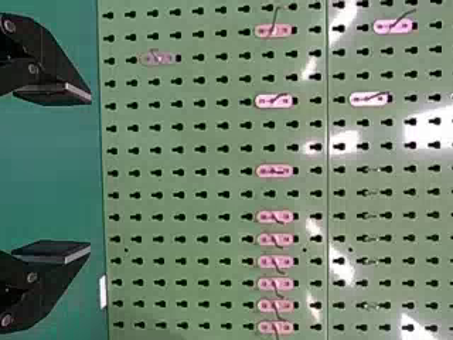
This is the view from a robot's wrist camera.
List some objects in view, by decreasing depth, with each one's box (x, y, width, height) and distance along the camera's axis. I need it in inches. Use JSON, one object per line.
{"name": "pink hook plate", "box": [258, 299, 36, 14], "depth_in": 27.1}
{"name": "pink hook plate", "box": [258, 278, 36, 14], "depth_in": 27.0}
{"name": "pink hook plate", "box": [258, 255, 36, 14], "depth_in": 26.9}
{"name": "pink hook plate", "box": [258, 234, 36, 12], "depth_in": 26.8}
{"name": "pink hook plate", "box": [140, 50, 38, 17], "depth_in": 26.7}
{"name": "pink hook plate", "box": [256, 210, 38, 14], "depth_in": 26.6}
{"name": "pink hook plate", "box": [256, 164, 38, 14], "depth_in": 26.6}
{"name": "pink hook plate", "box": [255, 94, 39, 15], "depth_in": 26.2}
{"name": "pink hook plate", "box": [255, 24, 38, 14], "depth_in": 26.0}
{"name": "pink hook plate", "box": [350, 92, 41, 16], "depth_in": 25.8}
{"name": "pink hook plate", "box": [374, 18, 41, 17], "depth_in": 25.2}

